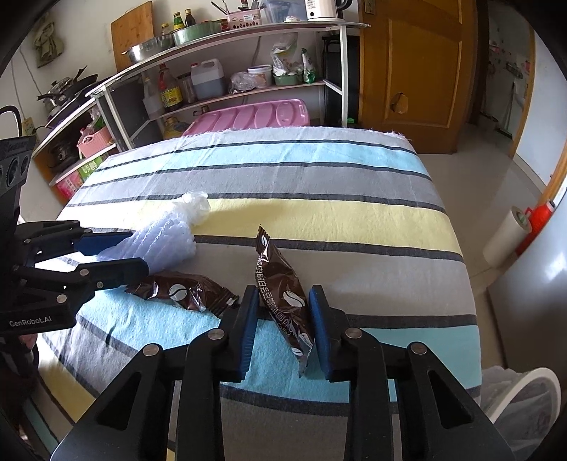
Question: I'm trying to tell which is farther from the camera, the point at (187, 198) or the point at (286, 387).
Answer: The point at (187, 198) is the more distant one.

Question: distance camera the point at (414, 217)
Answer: Depth: 15.8 cm.

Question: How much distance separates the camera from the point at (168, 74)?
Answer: Its depth is about 77.1 cm.

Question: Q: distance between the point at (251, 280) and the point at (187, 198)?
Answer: 8.7 cm

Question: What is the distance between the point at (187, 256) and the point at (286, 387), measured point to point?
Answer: It's about 11.3 cm.

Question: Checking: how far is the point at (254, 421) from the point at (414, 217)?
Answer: Just about 18.4 cm.

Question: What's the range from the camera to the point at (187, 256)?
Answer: Approximately 15.1 cm.

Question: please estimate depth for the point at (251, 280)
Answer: Its depth is about 14.1 cm.

